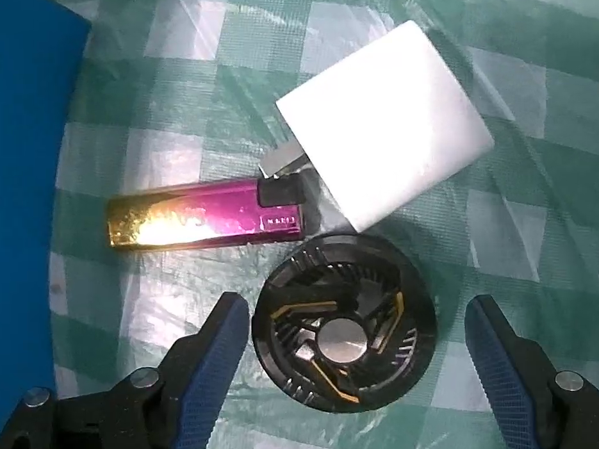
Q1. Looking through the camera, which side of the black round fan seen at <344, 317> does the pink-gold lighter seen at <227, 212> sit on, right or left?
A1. left

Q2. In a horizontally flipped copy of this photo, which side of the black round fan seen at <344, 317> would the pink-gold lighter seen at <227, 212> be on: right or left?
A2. right

